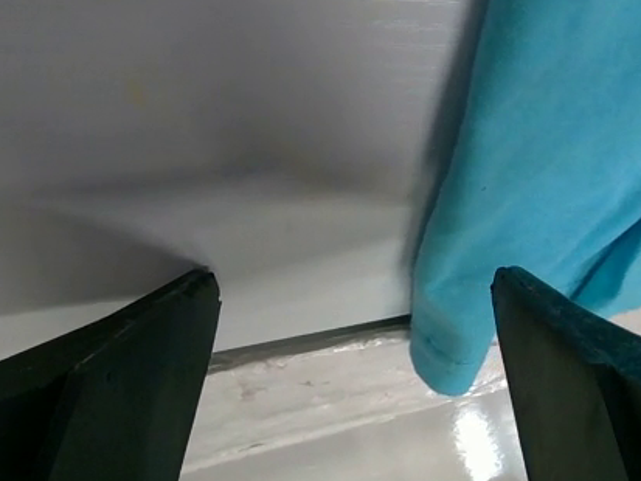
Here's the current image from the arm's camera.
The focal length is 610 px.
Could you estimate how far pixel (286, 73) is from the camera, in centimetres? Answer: 10.8 centimetres
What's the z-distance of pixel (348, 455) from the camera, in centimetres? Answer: 32.4 centimetres
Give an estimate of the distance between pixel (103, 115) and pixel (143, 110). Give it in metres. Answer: 0.006 metres
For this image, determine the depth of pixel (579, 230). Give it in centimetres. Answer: 17.6 centimetres
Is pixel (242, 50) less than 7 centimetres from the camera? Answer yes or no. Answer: No
